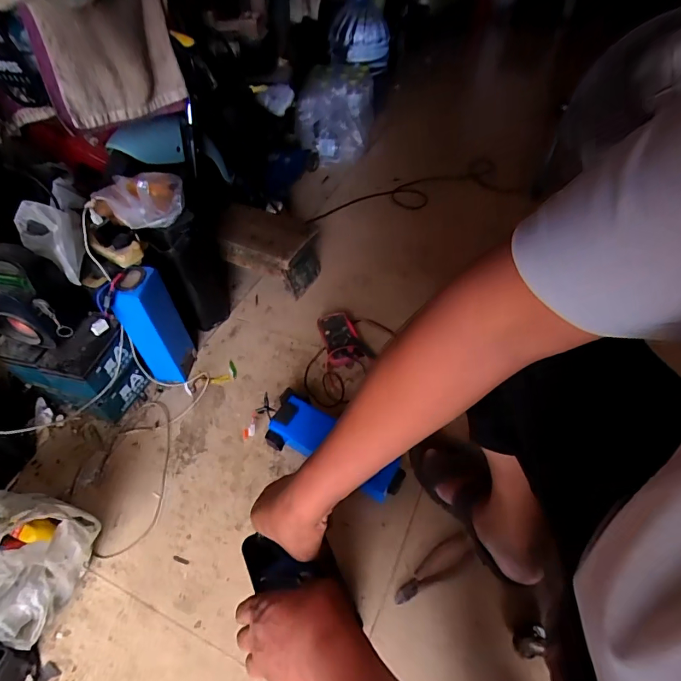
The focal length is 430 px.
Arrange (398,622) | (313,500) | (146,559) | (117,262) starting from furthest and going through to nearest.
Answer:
(117,262)
(146,559)
(398,622)
(313,500)

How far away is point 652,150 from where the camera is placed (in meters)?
0.191

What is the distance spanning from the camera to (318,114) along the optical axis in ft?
5.347

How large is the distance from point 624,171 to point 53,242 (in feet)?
2.956

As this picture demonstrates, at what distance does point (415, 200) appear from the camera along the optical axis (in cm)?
151.8

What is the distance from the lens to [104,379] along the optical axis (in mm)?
837

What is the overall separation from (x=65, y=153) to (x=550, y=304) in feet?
4.443

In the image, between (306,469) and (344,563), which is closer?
(306,469)

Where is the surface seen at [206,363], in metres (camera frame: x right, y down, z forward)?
(-0.322, 0.056, 1.031)

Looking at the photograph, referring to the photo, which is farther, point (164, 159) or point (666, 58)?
point (666, 58)

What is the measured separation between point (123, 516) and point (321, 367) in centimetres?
49.7

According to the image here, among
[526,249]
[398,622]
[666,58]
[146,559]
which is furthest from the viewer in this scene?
[666,58]

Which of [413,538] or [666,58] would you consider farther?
[666,58]

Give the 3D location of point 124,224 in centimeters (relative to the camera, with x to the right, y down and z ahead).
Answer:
(-44.1, -23.6, 87.2)

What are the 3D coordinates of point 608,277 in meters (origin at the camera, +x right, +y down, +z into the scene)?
(0.133, -0.031, 0.212)

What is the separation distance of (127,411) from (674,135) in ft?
3.337

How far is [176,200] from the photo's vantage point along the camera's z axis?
88.4cm

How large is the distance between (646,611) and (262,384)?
2.811 ft

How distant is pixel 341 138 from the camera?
1718mm

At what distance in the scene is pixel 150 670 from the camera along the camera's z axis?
660mm

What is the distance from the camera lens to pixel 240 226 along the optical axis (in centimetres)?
111.7

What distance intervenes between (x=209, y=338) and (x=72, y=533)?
0.556 metres

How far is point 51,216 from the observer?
2.557ft
